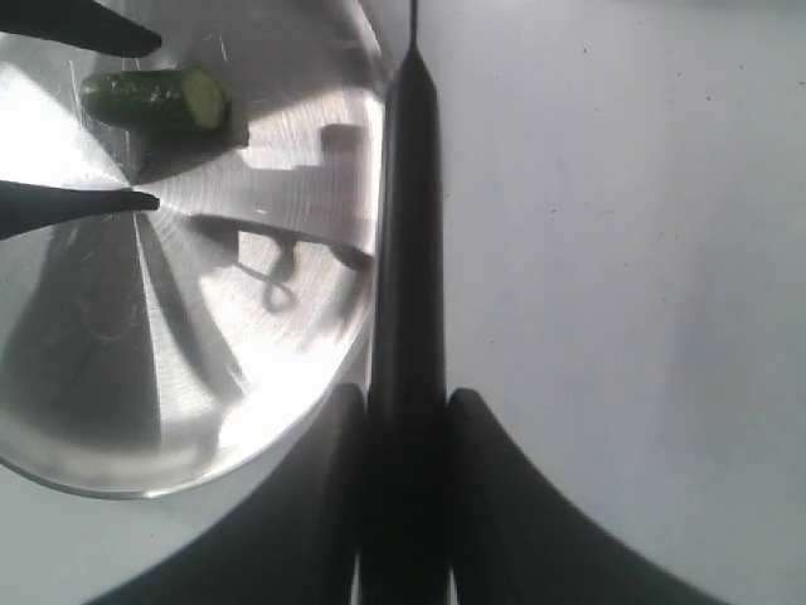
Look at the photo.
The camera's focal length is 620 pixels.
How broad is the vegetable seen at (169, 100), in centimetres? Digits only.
2.5
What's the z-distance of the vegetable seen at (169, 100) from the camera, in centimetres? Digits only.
25.2
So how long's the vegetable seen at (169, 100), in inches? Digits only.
2.5
